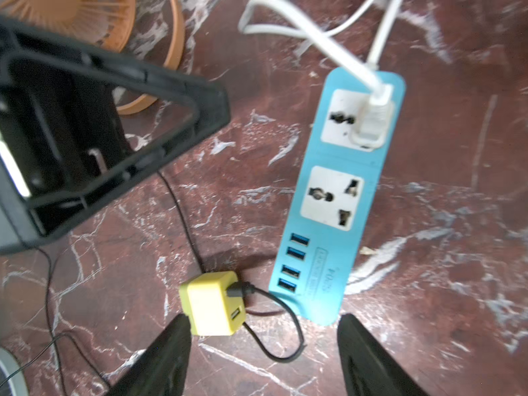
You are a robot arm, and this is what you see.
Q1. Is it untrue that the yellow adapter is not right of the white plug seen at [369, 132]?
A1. no

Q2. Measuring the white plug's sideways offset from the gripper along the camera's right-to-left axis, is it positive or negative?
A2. negative

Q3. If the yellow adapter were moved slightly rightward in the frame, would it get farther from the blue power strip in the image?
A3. no

